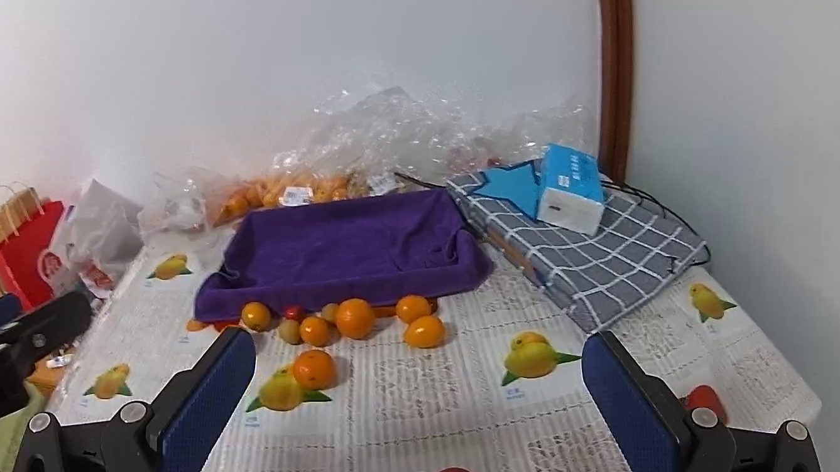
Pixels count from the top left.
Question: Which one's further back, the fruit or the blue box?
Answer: the blue box

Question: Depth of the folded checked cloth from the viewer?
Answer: 44.5 cm

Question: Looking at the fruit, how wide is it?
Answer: 4.3 cm

